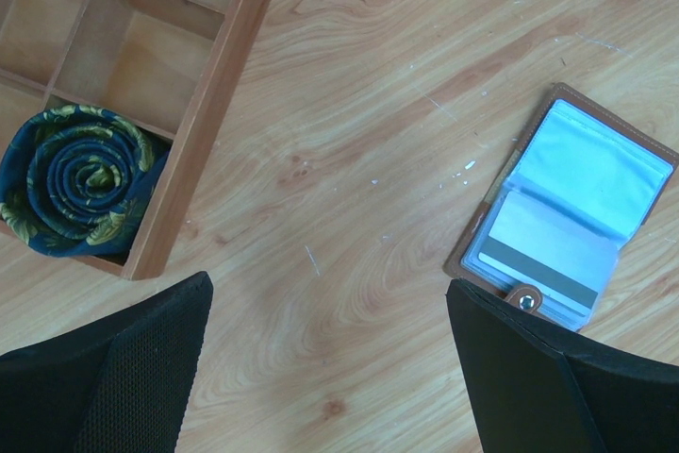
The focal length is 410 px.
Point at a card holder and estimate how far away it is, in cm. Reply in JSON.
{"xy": [570, 200], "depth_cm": 28.0}
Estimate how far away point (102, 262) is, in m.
0.236
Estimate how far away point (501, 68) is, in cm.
29.7
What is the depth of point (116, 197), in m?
0.240
